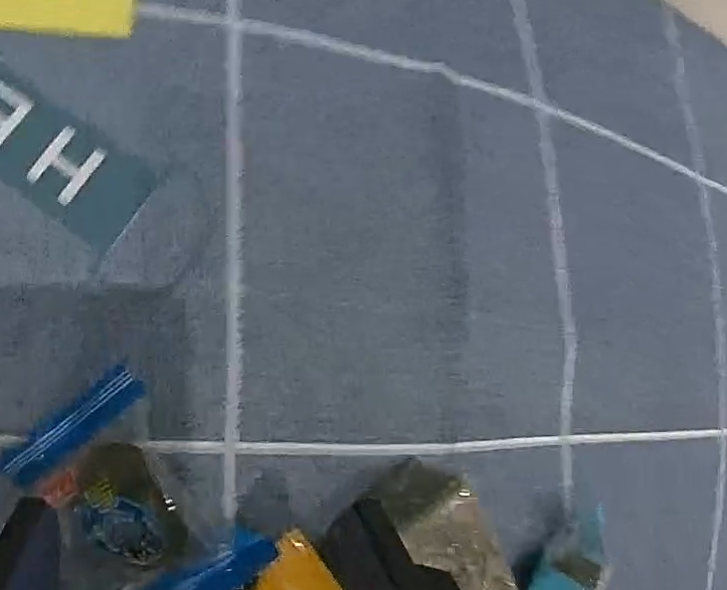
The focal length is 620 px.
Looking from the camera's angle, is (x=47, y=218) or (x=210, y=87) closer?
(x=47, y=218)

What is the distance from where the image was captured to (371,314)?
7.17 inches

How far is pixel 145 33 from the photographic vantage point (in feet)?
0.535

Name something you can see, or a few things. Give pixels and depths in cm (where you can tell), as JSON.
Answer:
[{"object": "light blue candy", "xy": [567, 587], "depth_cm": 17.6}, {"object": "clear blue-edged wrapper", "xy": [105, 486]}, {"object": "yellow strip", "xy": [4, 9], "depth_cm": 14.4}, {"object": "grey packet", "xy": [446, 537], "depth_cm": 15.3}]

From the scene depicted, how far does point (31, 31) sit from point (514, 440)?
0.197 metres

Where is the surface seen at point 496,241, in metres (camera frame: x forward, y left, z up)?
(0.210, -0.046, 0.018)

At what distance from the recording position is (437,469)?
7.29 inches

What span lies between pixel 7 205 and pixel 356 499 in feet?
0.411

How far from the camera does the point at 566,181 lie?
23.4 centimetres

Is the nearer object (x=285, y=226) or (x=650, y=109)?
(x=285, y=226)

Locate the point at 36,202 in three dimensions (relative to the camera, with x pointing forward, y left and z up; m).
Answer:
(0.142, 0.082, 0.025)

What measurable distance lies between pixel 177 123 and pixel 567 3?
20.1 cm

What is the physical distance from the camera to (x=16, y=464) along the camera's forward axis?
12.8 cm

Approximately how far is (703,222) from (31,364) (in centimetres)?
30.5

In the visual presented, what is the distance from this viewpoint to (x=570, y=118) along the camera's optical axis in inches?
9.55

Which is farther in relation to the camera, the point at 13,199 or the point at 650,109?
the point at 650,109

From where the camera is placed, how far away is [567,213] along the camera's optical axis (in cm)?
23.1

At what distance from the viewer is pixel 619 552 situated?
0.736 feet
